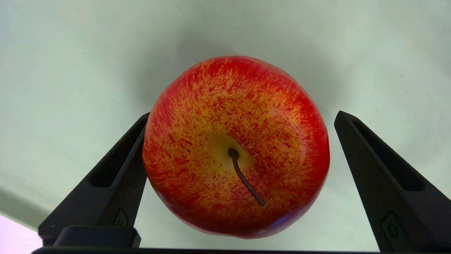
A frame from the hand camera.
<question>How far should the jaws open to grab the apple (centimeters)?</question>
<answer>Roughly 6.8 cm.</answer>
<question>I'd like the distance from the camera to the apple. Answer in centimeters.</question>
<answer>It's 8.3 cm away.</answer>
